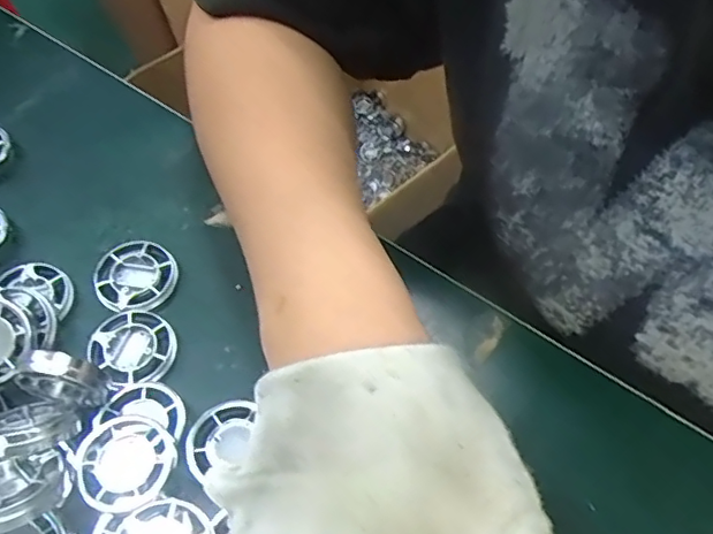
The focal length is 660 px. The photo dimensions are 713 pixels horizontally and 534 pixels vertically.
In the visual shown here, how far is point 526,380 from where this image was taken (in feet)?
0.996

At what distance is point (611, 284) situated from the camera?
355 millimetres

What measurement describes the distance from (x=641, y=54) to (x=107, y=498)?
0.276 metres

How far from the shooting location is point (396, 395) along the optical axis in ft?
0.633

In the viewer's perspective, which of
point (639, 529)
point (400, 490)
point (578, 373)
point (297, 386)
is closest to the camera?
point (400, 490)

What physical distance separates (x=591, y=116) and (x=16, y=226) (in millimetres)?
300

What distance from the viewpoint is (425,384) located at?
0.197m

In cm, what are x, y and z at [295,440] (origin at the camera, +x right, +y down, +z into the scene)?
(-1.8, 5.1, 19.4)

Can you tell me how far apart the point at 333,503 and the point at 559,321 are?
0.788 ft

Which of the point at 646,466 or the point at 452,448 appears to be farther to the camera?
the point at 646,466

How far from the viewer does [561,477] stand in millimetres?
281

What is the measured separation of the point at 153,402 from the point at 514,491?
0.169 meters

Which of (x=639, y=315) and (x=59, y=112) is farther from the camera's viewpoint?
(x=59, y=112)

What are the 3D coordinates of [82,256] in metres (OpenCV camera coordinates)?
(-0.143, -0.006, 0.346)

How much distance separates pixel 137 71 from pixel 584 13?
1053 millimetres

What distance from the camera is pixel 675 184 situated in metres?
0.308

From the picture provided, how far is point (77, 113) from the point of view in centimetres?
39.7

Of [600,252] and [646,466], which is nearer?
[646,466]

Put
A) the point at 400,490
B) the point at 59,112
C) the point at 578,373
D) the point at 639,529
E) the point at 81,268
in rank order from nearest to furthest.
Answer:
1. the point at 400,490
2. the point at 639,529
3. the point at 578,373
4. the point at 81,268
5. the point at 59,112

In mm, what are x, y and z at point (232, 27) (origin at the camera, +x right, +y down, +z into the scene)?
(-61, -118, 325)

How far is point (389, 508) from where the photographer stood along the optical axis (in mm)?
173

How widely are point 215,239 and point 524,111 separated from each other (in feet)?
0.553

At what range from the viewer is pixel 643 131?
0.300m
